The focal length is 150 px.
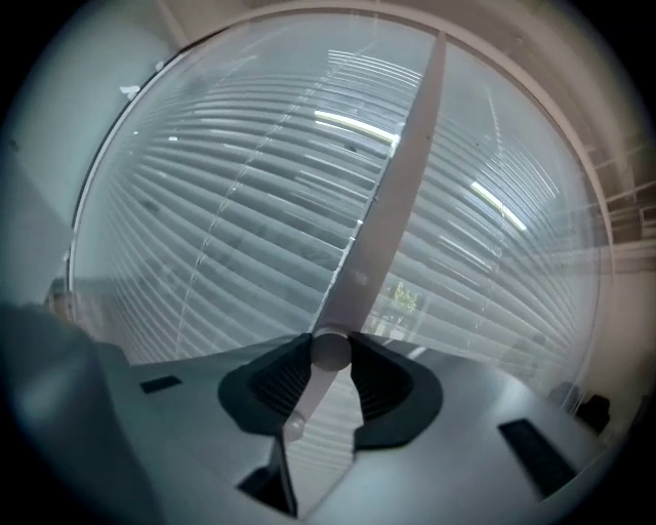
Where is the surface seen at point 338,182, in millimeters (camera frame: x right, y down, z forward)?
(10, -83, 152)

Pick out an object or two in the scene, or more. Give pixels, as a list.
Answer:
- small round knob [330,351]

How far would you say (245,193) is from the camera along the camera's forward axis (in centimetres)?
15.4

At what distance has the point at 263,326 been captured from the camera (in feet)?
0.468

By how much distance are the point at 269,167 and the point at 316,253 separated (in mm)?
115

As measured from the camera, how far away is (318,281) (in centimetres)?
14.7

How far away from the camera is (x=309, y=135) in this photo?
155mm

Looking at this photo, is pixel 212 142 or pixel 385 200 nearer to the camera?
pixel 385 200

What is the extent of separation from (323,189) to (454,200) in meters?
0.150

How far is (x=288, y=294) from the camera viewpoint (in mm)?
145

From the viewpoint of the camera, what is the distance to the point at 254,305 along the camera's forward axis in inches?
5.70

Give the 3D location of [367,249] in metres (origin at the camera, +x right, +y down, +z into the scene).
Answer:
(0.029, -0.008, 0.116)

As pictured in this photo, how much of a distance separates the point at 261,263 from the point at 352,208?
10.6 cm

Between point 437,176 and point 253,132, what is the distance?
23.8 centimetres

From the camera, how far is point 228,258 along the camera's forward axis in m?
0.150

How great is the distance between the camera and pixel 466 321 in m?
0.134
